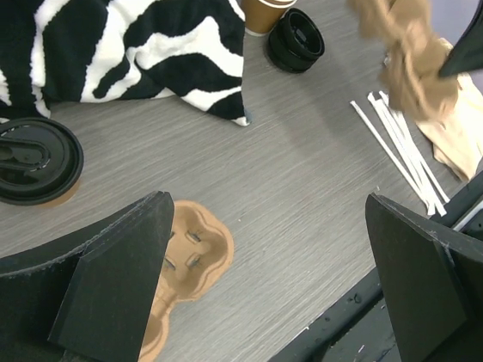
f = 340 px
After a 40 millimetres push forward along its pointing axis, is the end effector still shy of the single pulp carrier seen at (185,268)? Write 1 for yes and 0 for no.
Answer: 1
How far away is the takeout coffee seen at (37,162) from the hand's fingertips? In mm, please. Roughly is fine. Spell it out.
Answer: two hundred seventy-eight millimetres
In this picture, the single pulp carrier seen at (185,268) is left of the gripper or right?
Answer: left
